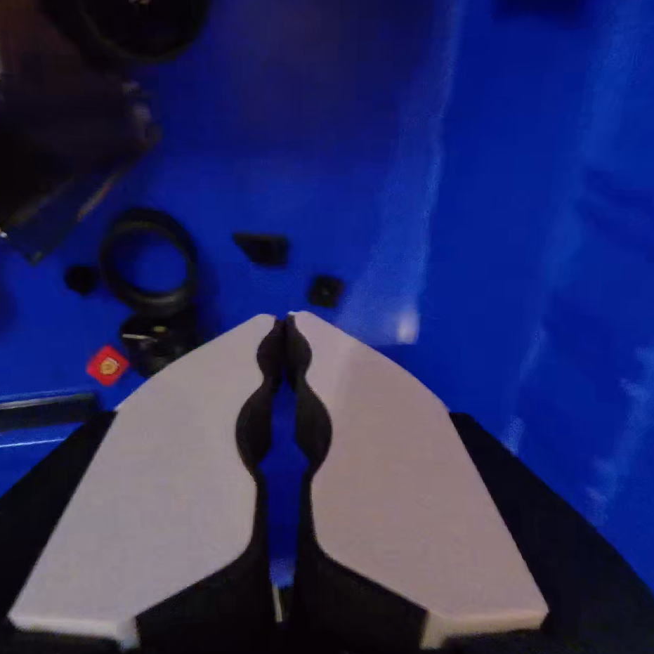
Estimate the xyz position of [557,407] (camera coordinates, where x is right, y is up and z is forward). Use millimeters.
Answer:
(45, -16, 114)

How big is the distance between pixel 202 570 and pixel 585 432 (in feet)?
0.248

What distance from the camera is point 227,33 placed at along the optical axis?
0.402 feet

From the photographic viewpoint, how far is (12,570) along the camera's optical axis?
6.5cm

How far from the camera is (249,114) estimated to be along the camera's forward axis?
13.1 cm

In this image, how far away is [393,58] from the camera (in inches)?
5.21

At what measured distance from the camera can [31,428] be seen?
6.15 inches

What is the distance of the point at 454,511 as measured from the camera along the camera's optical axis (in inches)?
3.06

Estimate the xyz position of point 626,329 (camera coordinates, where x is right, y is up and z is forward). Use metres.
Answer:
(0.048, -0.001, 0.095)

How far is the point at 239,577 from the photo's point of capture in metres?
0.067

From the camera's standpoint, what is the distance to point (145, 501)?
7.6cm

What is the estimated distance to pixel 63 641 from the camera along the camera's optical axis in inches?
2.29

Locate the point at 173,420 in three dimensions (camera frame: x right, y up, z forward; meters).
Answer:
(-0.026, -0.016, 0.091)
